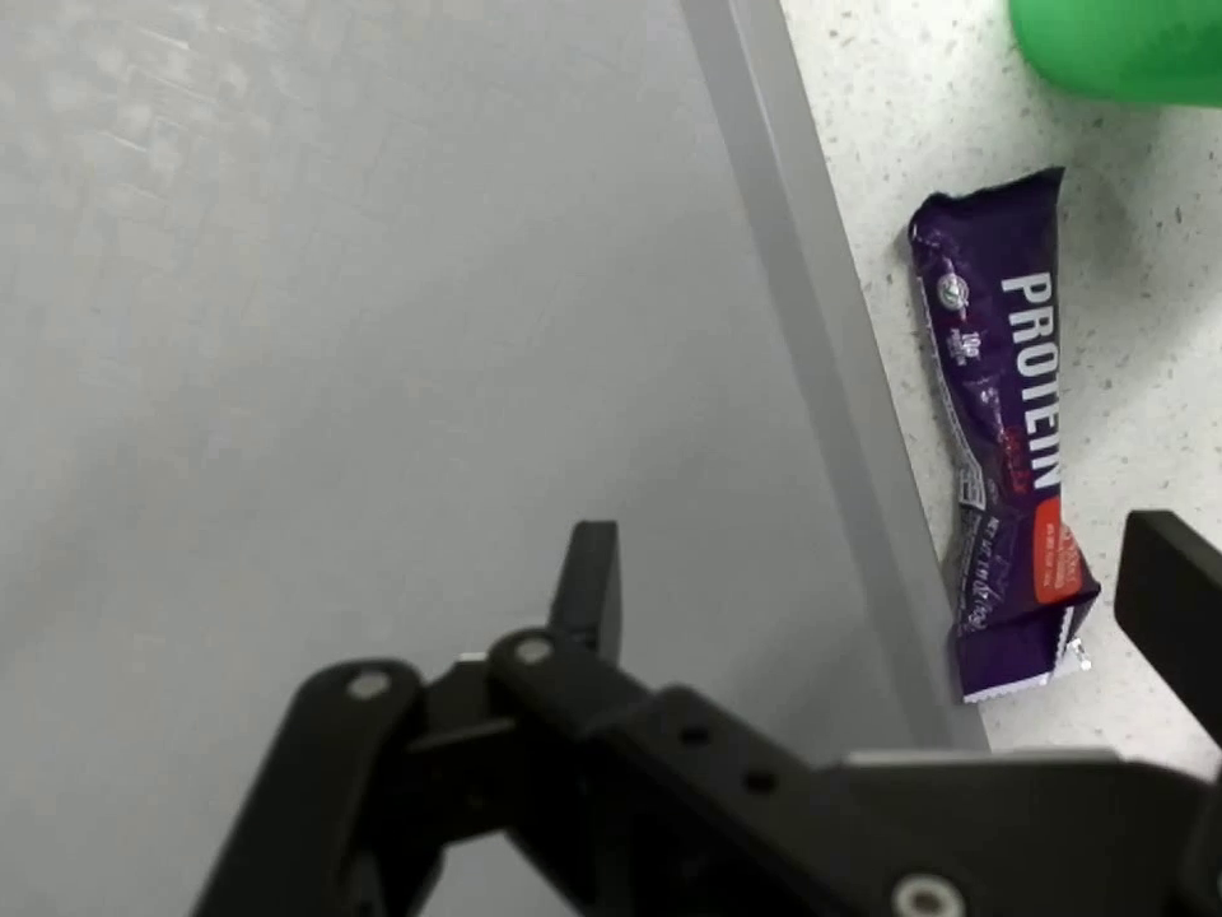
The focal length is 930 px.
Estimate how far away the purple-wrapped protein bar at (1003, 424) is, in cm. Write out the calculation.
Physical size ~ 14.6 cm
Opposite edges: (983, 188), (1026, 687)
Apparent size = sqrt((1026 - 983)**2 + (687 - 188)**2) = 501 px
Distance = focal length * physical size / apparent size = 930 * 14.6 / 501 = 27.1 cm
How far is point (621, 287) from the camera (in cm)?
24.4
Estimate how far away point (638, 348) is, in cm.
25.0
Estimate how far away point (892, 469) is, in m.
0.259
